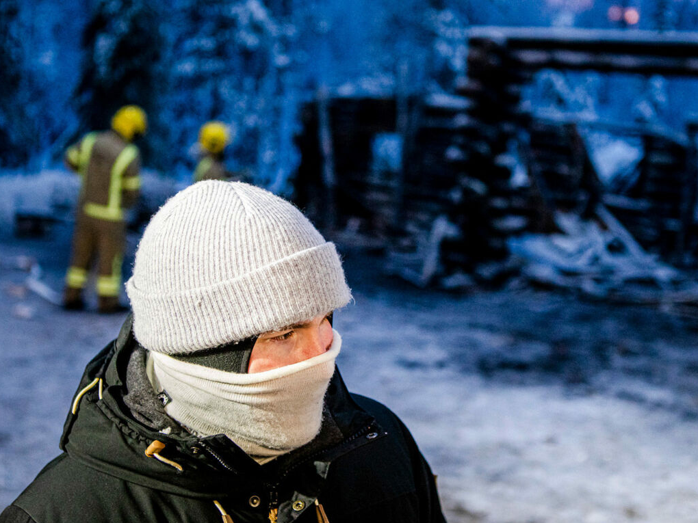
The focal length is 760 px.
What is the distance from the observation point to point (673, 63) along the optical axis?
9511 mm

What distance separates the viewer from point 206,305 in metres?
1.50

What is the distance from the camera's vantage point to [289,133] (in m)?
30.8

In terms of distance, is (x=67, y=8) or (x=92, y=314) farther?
(x=67, y=8)

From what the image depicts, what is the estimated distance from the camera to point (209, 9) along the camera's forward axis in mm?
26425

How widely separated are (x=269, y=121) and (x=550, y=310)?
20.7 meters

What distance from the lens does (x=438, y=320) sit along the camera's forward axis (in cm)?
886

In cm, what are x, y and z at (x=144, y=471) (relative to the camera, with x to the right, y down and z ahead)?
(-37, 38, 142)

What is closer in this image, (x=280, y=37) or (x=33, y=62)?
(x=33, y=62)

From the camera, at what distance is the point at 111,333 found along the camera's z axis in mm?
7607

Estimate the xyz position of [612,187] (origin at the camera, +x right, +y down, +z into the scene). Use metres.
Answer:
(5.52, -1.55, 15.61)

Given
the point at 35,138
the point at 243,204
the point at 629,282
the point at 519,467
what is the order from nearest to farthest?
the point at 243,204
the point at 519,467
the point at 629,282
the point at 35,138

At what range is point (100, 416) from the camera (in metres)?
1.49

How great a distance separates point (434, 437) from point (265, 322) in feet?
13.3

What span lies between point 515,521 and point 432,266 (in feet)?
23.6

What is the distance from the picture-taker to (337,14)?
111 ft

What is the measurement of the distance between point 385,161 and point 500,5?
506 inches

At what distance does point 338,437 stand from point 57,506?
553 mm

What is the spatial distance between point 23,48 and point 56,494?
17.9 metres

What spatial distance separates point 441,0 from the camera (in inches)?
990

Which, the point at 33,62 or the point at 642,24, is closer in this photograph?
the point at 33,62

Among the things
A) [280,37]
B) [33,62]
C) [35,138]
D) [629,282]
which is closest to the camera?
[629,282]

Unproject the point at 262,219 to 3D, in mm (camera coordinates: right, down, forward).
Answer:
(-171, -83, 1523)
